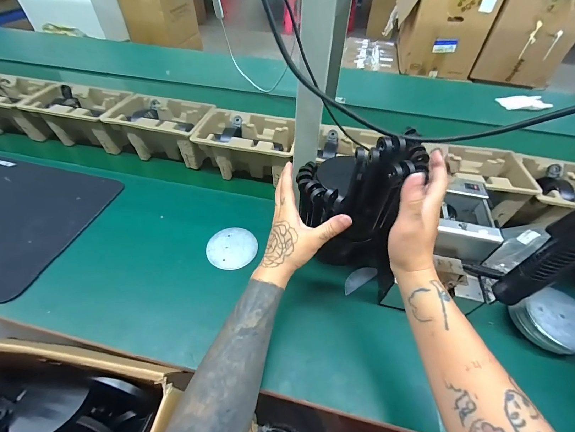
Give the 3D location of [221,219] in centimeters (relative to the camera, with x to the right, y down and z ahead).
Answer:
(-14.0, 0.6, 57.2)

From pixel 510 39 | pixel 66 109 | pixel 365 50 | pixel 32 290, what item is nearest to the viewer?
pixel 32 290

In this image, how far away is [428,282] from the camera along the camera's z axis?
29.5 cm

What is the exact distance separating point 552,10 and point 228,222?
1.722m

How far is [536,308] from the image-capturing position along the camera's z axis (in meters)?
0.409

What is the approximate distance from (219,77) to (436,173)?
100.4cm

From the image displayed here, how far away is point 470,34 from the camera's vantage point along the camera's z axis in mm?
1368

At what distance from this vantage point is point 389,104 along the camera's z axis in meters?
1.125

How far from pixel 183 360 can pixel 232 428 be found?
14.7cm

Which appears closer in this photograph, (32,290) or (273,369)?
(273,369)

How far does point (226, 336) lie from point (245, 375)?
4.5 centimetres

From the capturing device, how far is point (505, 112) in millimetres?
931

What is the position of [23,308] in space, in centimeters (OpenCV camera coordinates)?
(-40.8, 14.3, 42.1)

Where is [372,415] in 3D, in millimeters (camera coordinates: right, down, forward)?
(114, 269, 366)

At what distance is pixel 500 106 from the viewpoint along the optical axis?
95.5cm

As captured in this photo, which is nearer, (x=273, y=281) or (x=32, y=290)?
(x=273, y=281)

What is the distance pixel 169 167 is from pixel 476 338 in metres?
0.684

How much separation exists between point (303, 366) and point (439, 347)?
192 mm

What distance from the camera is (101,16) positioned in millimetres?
1973

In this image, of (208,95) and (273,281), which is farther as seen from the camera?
(208,95)

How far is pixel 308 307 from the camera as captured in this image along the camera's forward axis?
17.62 inches

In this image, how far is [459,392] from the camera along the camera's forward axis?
0.848 ft

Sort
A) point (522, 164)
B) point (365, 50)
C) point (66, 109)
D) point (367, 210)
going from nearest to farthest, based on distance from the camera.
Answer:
point (367, 210) → point (522, 164) → point (66, 109) → point (365, 50)
